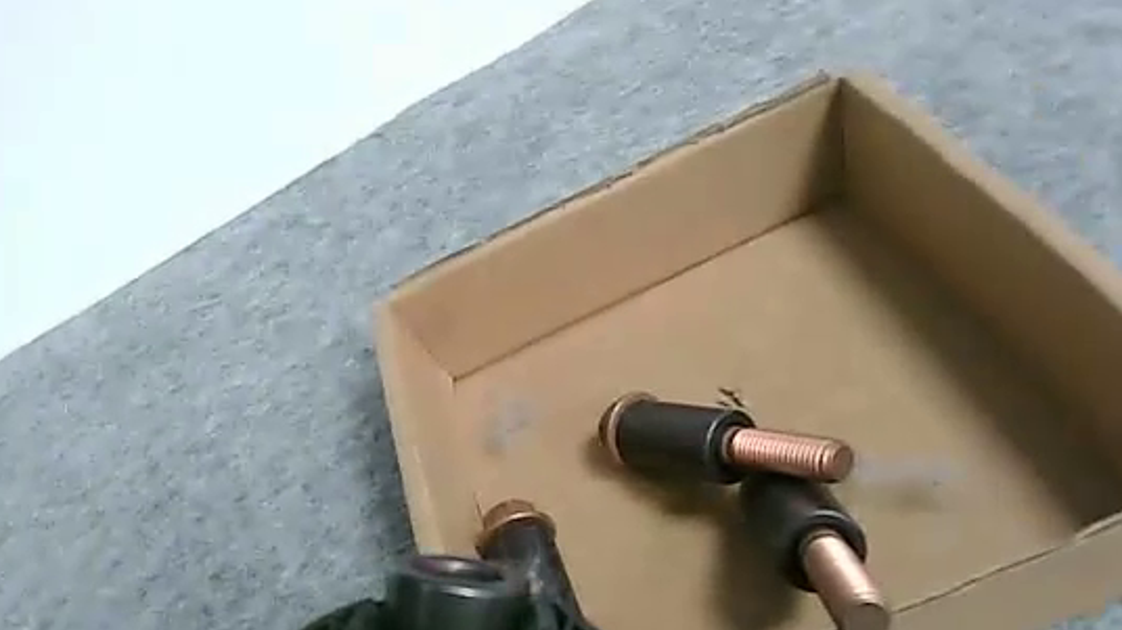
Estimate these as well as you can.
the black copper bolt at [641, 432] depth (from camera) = 237 millimeters
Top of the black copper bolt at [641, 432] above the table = 30 millimeters
